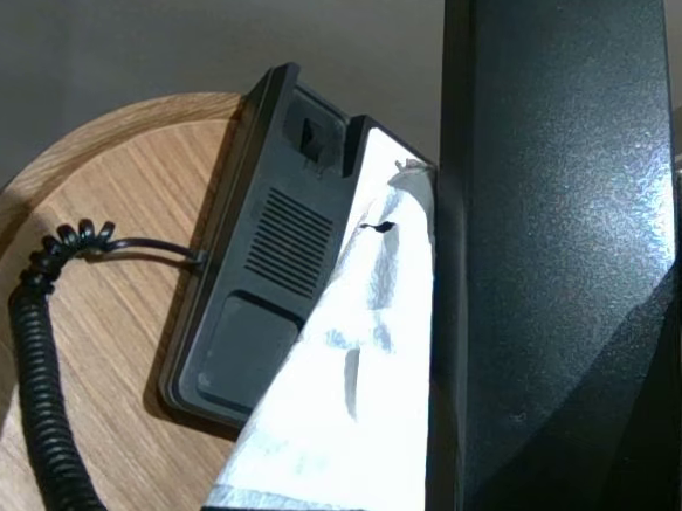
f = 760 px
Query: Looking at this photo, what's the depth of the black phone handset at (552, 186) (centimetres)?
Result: Approximately 10 centimetres.
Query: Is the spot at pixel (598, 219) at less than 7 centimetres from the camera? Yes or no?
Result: No.
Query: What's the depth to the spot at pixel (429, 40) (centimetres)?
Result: Maybe 59 centimetres.
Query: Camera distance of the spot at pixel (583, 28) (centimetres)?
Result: 10 centimetres, roughly.
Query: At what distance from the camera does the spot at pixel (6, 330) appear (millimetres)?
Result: Roughly 373 millimetres from the viewpoint.
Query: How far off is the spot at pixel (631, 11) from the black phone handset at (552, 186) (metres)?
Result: It's about 0.03 metres.
